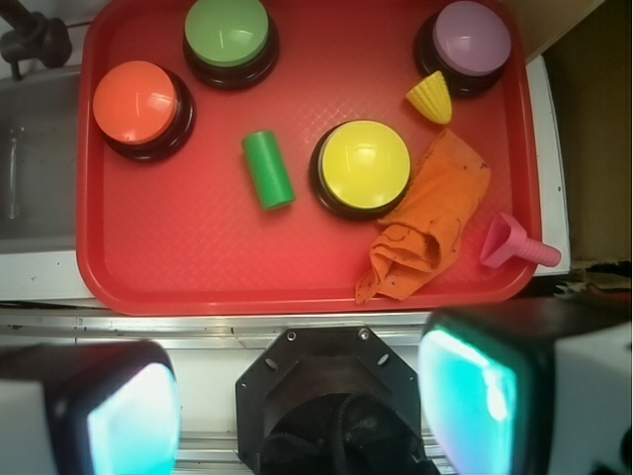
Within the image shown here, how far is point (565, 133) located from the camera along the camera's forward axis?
298 mm

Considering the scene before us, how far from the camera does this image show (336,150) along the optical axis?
26.6 cm

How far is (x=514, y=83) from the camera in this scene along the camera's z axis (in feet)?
0.949

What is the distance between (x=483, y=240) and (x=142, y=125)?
12.33 inches

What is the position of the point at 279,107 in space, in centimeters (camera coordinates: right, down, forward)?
(-1.9, -12.3, 29.5)

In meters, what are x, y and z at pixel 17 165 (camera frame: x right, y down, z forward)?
(-0.284, -0.077, 0.303)

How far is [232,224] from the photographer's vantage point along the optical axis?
29.2cm

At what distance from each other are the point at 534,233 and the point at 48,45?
474 millimetres

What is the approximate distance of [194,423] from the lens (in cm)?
28.7

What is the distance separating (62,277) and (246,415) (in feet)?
0.701

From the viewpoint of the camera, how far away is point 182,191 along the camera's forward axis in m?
0.292

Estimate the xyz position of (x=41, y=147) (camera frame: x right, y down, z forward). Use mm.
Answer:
(-256, -93, 302)

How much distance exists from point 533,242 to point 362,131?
0.580ft

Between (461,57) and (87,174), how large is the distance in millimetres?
341

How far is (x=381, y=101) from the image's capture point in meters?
0.296

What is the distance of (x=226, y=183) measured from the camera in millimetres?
293

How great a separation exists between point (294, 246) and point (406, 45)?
0.218 meters

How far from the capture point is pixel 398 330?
288 mm
